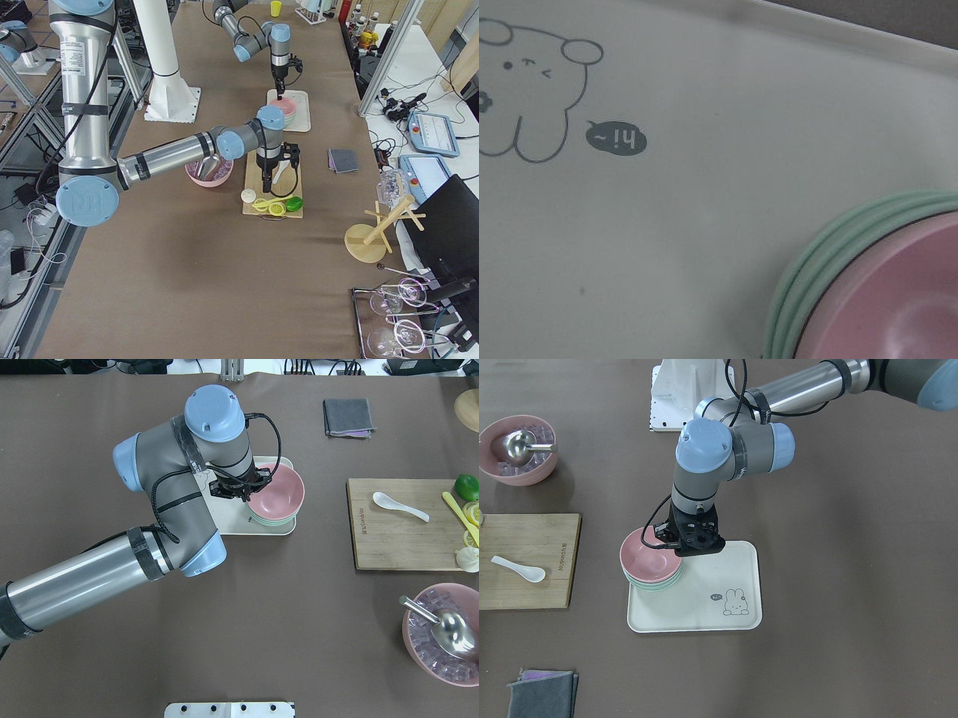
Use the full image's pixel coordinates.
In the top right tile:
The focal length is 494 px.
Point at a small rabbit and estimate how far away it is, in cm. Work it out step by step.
Pixel: (525, 105)
Opposite edges: (512, 149), (539, 30)
Size in pixels = sqrt((539 - 512)**2 + (149 - 30)**2) = 122 px
Actual size ~ 5.8 cm
Distance = focal length * actual size / size in pixels = 494 * 5.8 / 122 = 23.5 cm
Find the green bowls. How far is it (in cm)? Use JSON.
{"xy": [806, 276], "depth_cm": 20.6}
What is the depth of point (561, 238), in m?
0.229
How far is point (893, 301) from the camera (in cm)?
21.0
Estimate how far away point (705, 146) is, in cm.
24.5
